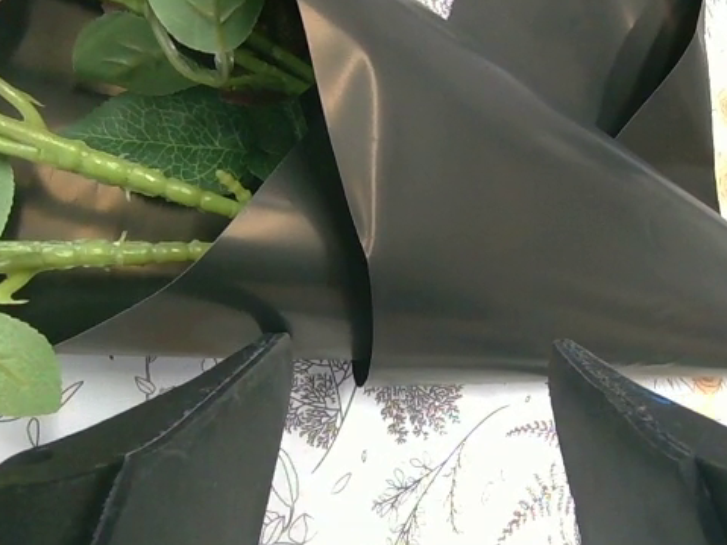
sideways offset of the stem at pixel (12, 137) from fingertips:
left by 8.9 cm
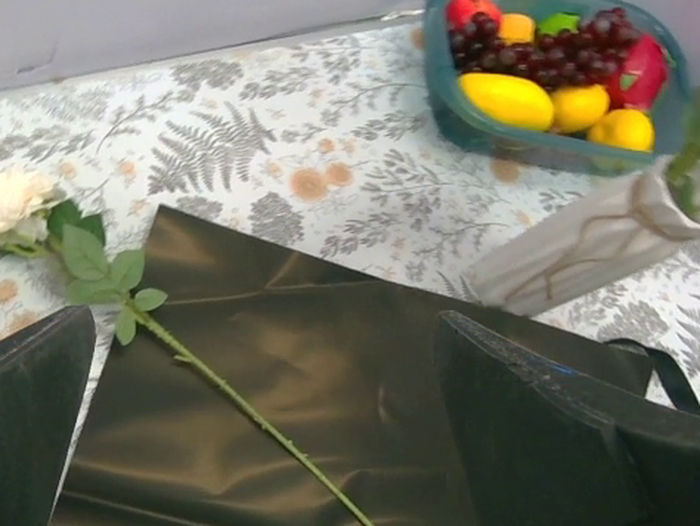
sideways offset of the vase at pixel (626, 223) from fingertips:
right by 28.6 cm
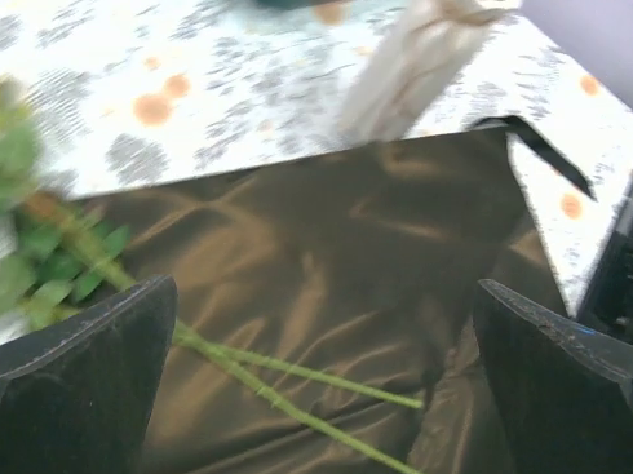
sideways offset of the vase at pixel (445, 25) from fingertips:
right by 9.6 cm
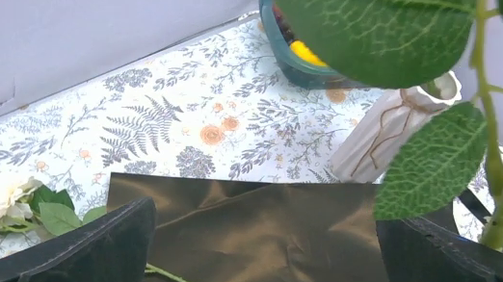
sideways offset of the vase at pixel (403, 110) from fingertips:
right by 16.9 cm
